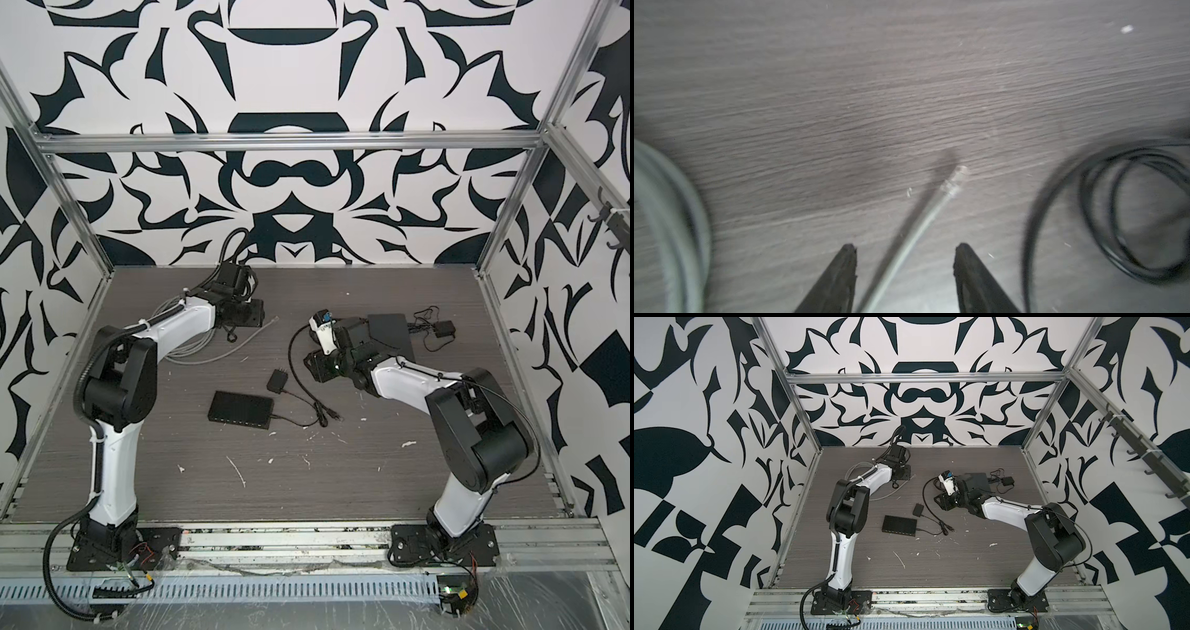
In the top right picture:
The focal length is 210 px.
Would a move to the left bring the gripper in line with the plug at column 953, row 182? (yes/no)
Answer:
No
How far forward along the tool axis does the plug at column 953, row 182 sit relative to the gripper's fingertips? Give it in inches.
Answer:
The fingertips would draw even with the plug at column 953, row 182 after a forward move of 2.7 in.
